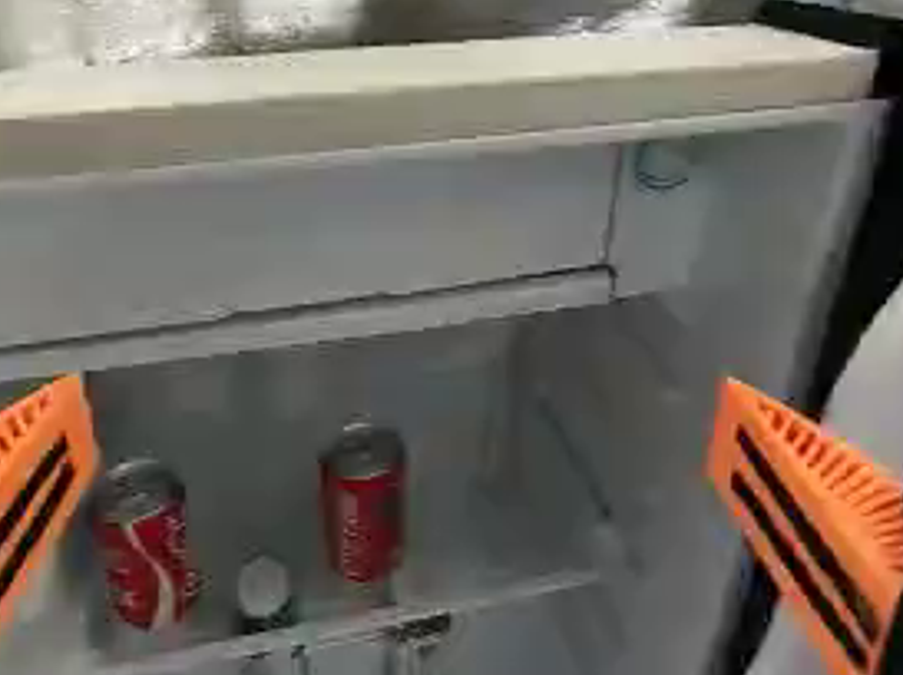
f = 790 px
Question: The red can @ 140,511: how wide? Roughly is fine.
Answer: Around 5 cm.

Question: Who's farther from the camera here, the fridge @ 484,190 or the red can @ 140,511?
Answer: The red can.

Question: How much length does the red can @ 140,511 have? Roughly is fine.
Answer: Around 11 cm.

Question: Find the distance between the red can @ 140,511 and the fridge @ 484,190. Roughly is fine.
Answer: Around 30 cm.

